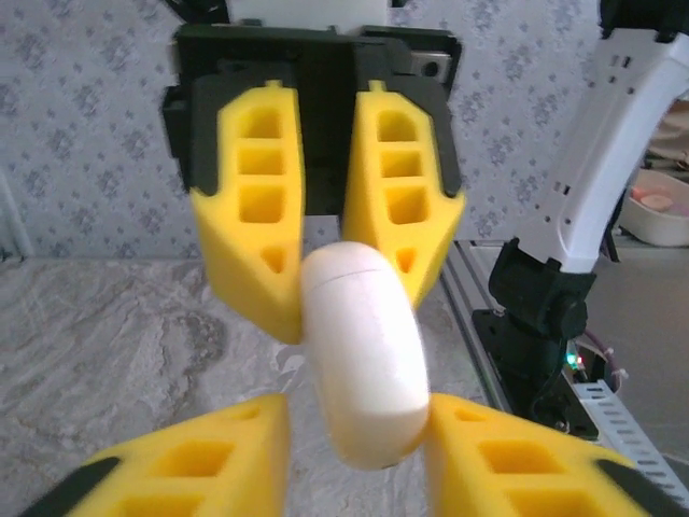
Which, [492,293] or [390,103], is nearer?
[390,103]

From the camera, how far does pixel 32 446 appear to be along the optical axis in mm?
376

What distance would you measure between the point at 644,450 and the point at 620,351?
146mm

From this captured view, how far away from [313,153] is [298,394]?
33.8cm

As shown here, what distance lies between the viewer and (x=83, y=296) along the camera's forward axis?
577mm

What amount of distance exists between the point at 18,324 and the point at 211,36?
0.566m

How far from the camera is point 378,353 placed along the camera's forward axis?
73 millimetres

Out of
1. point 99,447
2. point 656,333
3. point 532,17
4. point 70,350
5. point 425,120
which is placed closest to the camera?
point 425,120

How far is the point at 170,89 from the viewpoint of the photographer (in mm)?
143

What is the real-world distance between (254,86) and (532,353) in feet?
1.357

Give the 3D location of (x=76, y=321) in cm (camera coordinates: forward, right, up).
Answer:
(53.0, -34.5, -7.9)

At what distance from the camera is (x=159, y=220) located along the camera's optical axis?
720 mm

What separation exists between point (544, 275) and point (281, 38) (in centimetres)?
33.8

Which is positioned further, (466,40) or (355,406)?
(466,40)

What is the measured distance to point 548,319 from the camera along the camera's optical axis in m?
0.393

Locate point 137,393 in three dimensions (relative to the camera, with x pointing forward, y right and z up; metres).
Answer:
(0.431, -0.218, -0.138)

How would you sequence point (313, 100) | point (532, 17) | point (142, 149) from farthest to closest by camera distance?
point (142, 149), point (532, 17), point (313, 100)

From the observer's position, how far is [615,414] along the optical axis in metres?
0.424

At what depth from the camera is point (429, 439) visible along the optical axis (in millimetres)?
80

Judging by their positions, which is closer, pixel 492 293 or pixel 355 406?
pixel 355 406

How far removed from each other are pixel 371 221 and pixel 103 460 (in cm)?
7.0

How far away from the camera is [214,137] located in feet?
0.342

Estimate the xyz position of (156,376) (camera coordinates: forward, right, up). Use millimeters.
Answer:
(453, -208, -126)
